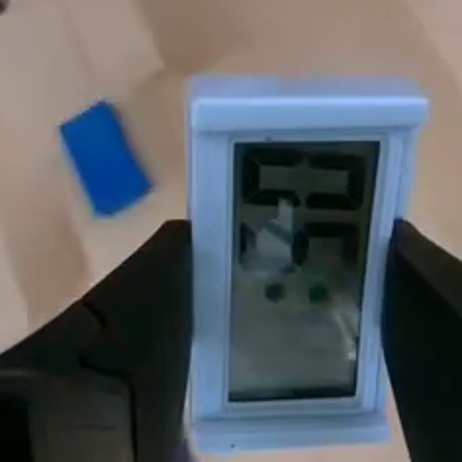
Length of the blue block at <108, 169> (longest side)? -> 6.2 cm
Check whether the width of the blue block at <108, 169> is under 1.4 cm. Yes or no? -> no
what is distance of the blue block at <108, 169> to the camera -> 36.6 cm
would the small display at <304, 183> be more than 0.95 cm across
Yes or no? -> yes
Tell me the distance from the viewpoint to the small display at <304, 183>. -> 9.5 cm
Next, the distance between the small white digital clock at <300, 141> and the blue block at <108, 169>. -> 28.4 cm
